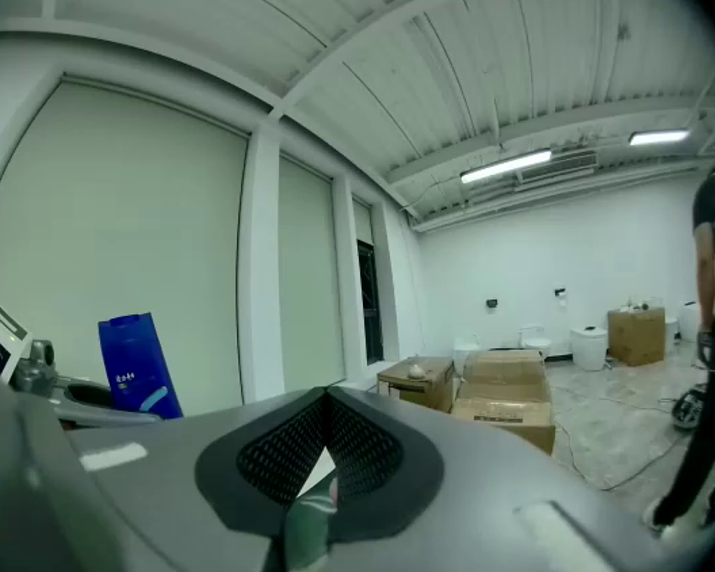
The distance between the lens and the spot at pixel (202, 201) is 1.01 m.
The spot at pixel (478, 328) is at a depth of 3.11 m.
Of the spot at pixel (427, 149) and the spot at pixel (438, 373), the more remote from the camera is the spot at pixel (427, 149).
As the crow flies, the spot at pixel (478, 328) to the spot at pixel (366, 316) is 2.00 m.
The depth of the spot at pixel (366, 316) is 2.48 m.
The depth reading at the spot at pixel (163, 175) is 0.80 m.
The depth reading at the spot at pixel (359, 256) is 2.59 m.
